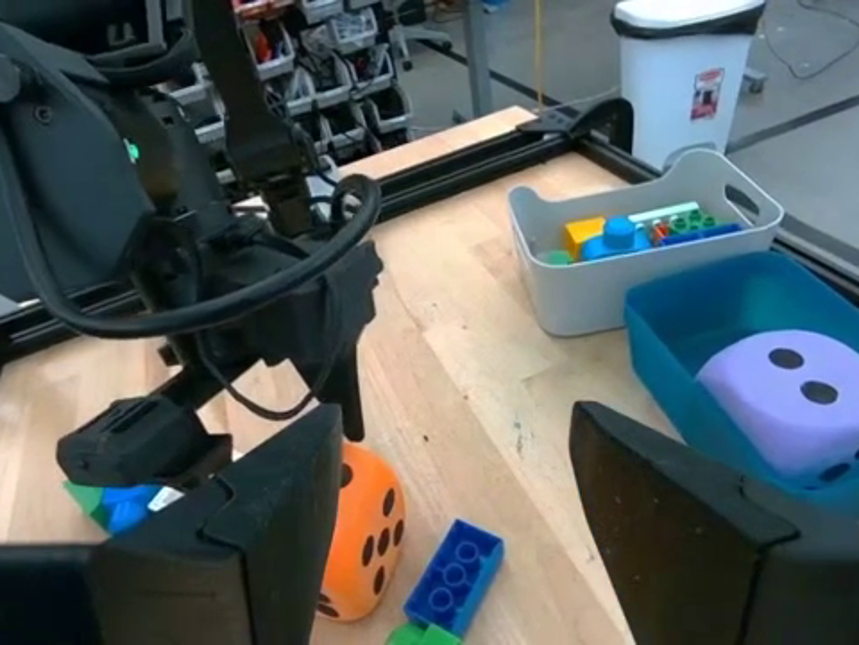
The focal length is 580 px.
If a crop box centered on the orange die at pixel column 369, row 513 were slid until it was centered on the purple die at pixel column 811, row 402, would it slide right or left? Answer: right
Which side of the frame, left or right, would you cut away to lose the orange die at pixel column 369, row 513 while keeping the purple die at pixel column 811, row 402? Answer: left
